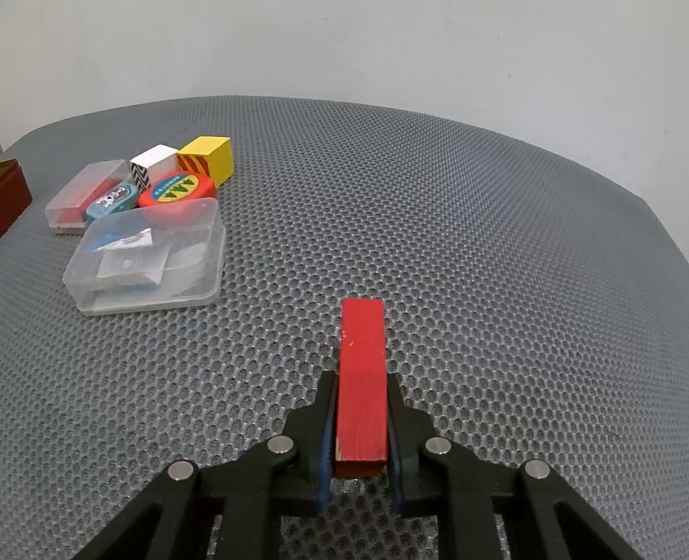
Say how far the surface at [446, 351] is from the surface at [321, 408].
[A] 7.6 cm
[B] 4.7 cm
[A] 7.6 cm
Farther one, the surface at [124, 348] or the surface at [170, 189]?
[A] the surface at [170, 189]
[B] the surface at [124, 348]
[A] the surface at [170, 189]
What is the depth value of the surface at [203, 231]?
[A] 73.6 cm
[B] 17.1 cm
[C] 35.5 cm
[B] 17.1 cm
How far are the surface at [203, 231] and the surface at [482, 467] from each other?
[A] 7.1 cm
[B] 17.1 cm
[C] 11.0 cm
[B] 17.1 cm
